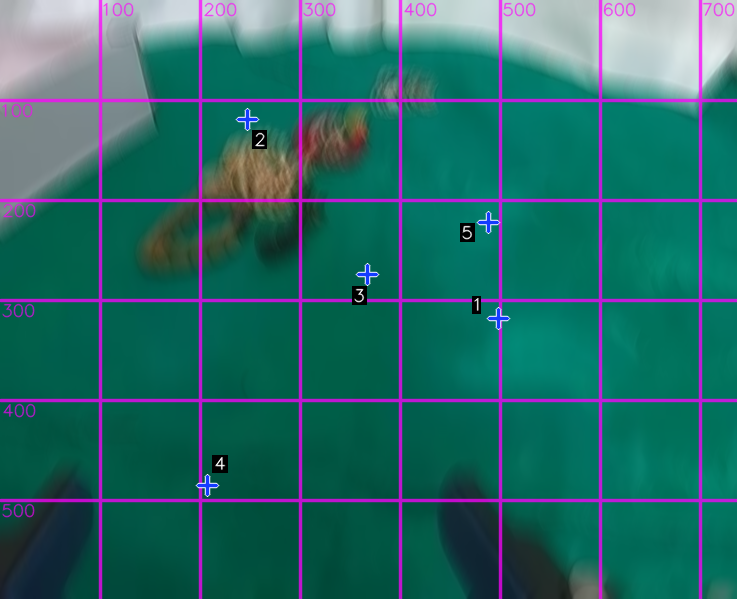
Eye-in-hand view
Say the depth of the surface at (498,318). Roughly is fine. About 28 cm
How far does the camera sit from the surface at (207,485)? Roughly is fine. About 20 cm
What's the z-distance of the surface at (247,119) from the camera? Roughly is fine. About 44 cm
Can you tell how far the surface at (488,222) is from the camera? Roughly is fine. About 34 cm
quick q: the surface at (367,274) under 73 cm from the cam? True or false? True
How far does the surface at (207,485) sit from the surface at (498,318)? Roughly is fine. About 17 cm
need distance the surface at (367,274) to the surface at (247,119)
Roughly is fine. About 23 cm
